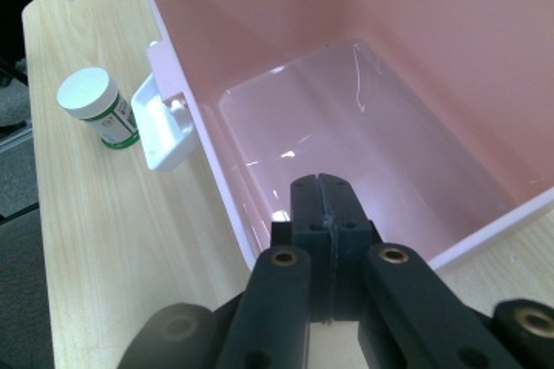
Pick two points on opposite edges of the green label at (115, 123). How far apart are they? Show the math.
Actual size ≈ 2.8 cm
Edges: (106, 111), (126, 138)
Size in the image = sqrt((126 - 106)^2 + (138 - 111)^2) = 34 px
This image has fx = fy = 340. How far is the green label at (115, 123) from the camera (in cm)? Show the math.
Distance = focal length * actual size / size in the image = 340 * 2.8 / 34 = 28.0 cm
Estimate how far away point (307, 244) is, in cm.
8.0
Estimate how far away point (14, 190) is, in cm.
113.9
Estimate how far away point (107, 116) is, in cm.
25.3
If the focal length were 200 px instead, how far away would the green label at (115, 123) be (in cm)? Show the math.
Distance = focal length * actual size / size in the image = 200 * 2.8 / 34 = 16.5 cm
